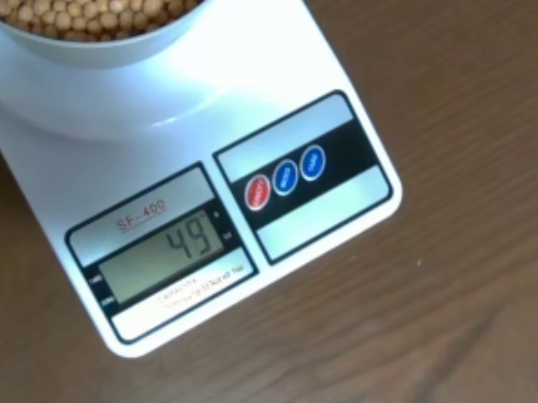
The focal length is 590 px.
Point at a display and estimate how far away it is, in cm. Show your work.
Pixel: (186, 245)
Edge pixels: (108, 283), (214, 230)
Size in the image = √((214 − 108)² + (283 − 230)²) = 119 px
Actual size ≈ 5.1 cm
Distance = focal length × actual size / size in the image = 590 × 5.1 / 119 = 25.3 cm
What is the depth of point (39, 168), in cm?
25.0
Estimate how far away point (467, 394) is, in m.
0.28
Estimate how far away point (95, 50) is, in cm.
20.7
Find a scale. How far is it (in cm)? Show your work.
Pixel: (199, 163)
Edge pixels: (17, 177), (313, 20)
Size in the image = √((313 − 17)² + (177 − 20)²) = 335 px
Actual size ≈ 15.0 cm
Distance = focal length × actual size / size in the image = 590 × 15.0 / 335 = 26.4 cm
